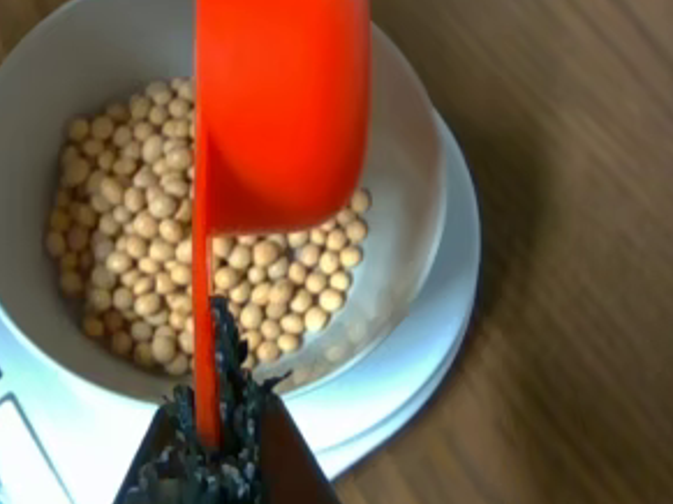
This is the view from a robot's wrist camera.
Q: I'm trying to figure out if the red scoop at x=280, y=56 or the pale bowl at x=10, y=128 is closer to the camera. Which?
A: The red scoop
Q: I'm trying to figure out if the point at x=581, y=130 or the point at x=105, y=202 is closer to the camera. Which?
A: The point at x=105, y=202
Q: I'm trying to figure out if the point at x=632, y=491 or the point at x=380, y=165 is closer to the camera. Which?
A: The point at x=380, y=165
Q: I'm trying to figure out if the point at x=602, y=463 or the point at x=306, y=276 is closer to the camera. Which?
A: The point at x=306, y=276
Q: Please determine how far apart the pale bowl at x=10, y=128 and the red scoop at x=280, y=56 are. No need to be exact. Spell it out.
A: Twelve centimetres
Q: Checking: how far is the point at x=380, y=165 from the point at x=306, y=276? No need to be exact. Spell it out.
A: Four centimetres
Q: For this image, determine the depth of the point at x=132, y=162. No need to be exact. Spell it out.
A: Twenty-one centimetres
